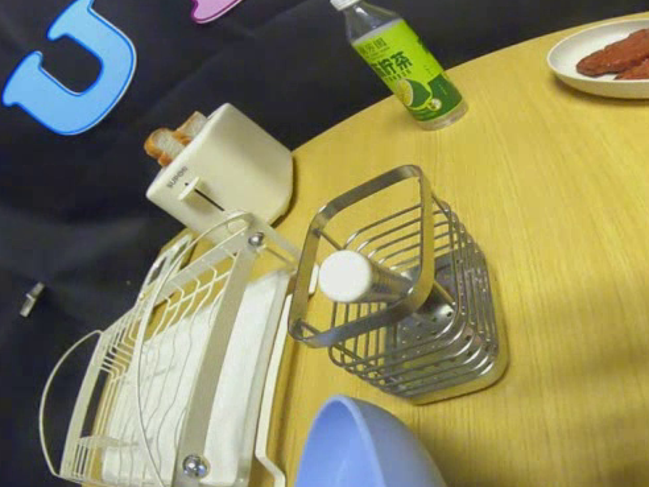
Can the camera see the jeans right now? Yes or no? no
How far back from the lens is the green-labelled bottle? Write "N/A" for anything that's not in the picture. Somewhere near 405 millimetres.
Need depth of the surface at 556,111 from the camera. 355 millimetres from the camera.
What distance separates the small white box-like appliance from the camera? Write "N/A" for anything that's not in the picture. Roughly 511 millimetres from the viewpoint.
